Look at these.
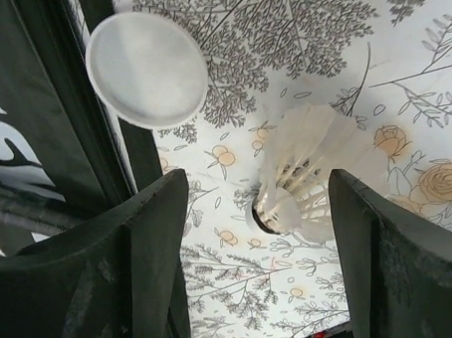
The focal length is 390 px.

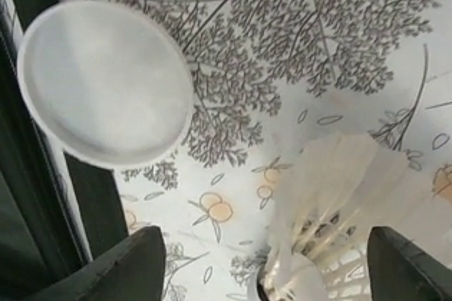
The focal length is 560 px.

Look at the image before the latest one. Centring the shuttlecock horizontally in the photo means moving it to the left.
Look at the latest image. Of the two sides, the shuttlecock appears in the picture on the right.
